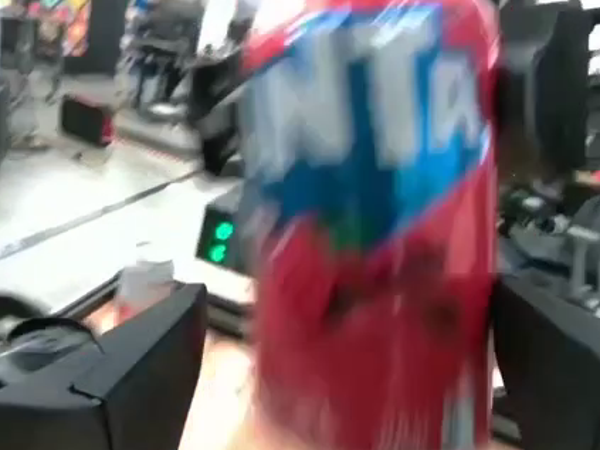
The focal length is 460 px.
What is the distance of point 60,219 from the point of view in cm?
283.7

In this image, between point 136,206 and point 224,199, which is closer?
point 224,199

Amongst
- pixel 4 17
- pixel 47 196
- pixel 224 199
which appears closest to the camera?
pixel 224 199

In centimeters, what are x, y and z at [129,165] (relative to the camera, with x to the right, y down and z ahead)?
(-156.7, -54.8, 417.1)

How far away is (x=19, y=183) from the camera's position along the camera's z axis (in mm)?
3162

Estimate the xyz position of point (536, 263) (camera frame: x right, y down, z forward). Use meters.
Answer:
(1.151, 0.186, 2.258)

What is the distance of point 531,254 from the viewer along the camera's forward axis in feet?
7.358

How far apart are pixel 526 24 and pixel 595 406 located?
130 mm

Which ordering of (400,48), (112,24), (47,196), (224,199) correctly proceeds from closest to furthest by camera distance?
(400,48) < (224,199) < (47,196) < (112,24)

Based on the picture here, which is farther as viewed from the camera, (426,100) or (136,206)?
(136,206)

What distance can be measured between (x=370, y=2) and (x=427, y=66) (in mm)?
16

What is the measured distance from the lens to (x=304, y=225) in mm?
89

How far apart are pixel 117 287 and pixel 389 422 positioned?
63.8 centimetres

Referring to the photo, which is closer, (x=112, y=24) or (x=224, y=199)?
(x=224, y=199)

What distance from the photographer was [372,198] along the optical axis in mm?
86

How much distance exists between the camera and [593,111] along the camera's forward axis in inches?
7.10

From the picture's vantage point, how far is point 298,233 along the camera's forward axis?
89 mm

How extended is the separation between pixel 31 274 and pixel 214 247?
0.915 metres

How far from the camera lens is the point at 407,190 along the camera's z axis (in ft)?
0.282

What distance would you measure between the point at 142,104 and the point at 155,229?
3.014m

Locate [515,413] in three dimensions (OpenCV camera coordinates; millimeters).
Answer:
(41, 36, 88)

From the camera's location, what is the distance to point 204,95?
0.218m

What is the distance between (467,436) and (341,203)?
0.056 metres
